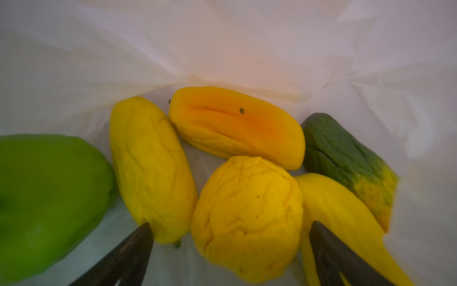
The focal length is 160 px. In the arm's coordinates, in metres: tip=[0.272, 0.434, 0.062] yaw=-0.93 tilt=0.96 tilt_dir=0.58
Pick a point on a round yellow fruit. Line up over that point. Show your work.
Round yellow fruit: at (247, 217)
Going straight down, the gripper lands at: (228, 231)
Gap right in the picture: about 0.008 m
Gap up in the picture: about 0.006 m
Picture right, in the arm's axes = (cos(yaw), sin(yaw)) = (cos(-0.93), sin(-0.93)) = (0.598, -0.802)
Picture up, in the arm's axes = (-sin(yaw), cos(yaw)) = (0.802, 0.598)
Move = gap right * picture right + gap up * picture up = 0.008 * (0.598, -0.802) + 0.006 * (0.802, 0.598) = (0.010, -0.003) m
Goal = tip + move = (0.272, 0.434) + (0.010, -0.003) = (0.282, 0.431) m
Distance to move = sqrt(0.010^2 + (-0.003)^2) = 0.010 m
Lined up before the move (within 0.02 m)? 0.010 < 0.02, so yes
